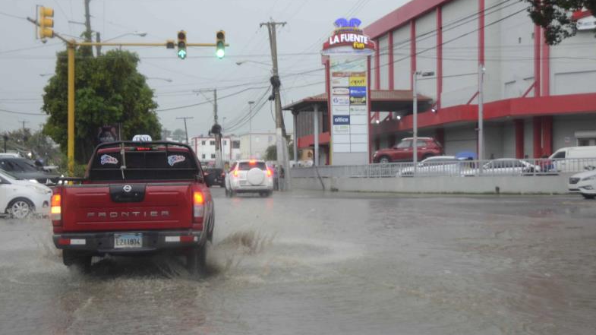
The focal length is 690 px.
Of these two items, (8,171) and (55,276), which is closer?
(55,276)

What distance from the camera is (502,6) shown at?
157 ft

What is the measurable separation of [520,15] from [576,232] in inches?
1418

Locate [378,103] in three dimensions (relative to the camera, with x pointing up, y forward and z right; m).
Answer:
(4.97, 53.57, 6.28)

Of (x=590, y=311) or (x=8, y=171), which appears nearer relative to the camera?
(x=590, y=311)

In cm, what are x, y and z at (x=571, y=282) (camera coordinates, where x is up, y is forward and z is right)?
(-146, 867, 348)

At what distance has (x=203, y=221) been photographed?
8.66 meters

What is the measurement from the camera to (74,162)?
25.6 metres

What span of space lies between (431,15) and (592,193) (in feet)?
114

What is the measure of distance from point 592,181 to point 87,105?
23.9m

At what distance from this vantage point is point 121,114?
36317mm

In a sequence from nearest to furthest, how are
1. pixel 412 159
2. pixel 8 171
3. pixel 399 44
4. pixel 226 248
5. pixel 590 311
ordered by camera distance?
pixel 590 311 < pixel 226 248 < pixel 8 171 < pixel 412 159 < pixel 399 44

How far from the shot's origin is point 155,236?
27.5 ft

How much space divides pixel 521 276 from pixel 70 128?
18.0 metres

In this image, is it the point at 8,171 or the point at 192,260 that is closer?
the point at 192,260

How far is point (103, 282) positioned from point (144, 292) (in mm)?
867

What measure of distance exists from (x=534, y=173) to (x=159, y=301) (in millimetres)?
24757

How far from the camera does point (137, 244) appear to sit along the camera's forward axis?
8362 mm

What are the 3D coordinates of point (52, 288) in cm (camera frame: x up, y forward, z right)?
(-147, 844, -300)

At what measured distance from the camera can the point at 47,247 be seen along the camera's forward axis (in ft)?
35.2

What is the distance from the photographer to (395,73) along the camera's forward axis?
63095mm

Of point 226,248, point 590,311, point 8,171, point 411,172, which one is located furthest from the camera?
point 411,172

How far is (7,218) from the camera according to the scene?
58.7 feet
